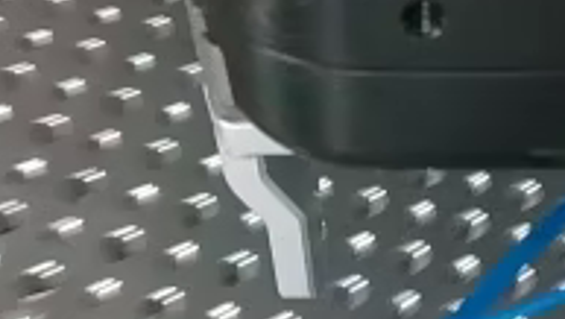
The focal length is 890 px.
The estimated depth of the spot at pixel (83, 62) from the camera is 259 mm.
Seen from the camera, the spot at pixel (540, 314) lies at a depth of 220 mm.
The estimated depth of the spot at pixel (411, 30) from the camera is 80 mm.
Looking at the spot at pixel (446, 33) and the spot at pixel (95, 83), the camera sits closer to the spot at pixel (446, 33).
